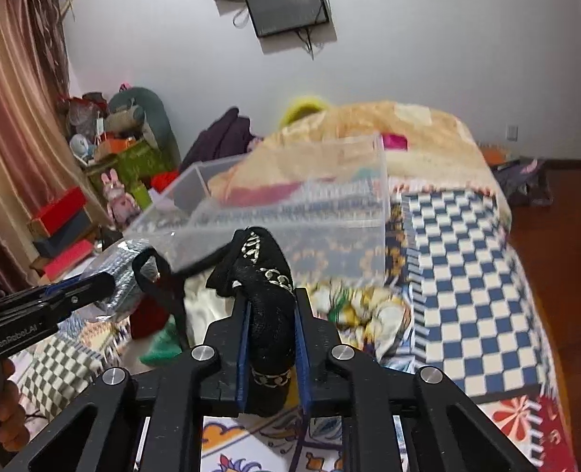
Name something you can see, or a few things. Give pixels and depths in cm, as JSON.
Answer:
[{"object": "yellow patterned cloth", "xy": [366, 311], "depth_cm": 20.3}, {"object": "black-and-cream fabric bag", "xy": [269, 287], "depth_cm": 11.0}]

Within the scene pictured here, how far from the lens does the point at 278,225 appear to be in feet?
0.695

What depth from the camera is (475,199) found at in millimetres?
284

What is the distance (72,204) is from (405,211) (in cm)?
126.4

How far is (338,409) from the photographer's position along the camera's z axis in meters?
0.067

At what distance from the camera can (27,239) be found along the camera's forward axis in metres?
1.156

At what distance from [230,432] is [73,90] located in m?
2.498

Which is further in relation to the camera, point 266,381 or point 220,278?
point 220,278

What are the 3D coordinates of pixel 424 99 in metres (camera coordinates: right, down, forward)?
(0.758, -0.744, 1.361)

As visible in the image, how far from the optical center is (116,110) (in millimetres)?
1569

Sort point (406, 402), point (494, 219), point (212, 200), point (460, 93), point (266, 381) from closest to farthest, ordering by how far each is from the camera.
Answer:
point (406, 402) < point (266, 381) < point (494, 219) < point (212, 200) < point (460, 93)

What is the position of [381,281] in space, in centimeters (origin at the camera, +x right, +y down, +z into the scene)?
(7.5, 3.7, 22.9)

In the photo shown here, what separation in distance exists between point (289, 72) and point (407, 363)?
1.594 metres

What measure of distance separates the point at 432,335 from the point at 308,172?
0.239m

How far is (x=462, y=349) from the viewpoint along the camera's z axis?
167mm

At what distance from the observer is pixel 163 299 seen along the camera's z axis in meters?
0.173

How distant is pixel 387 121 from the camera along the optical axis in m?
0.758

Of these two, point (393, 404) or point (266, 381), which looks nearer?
point (393, 404)
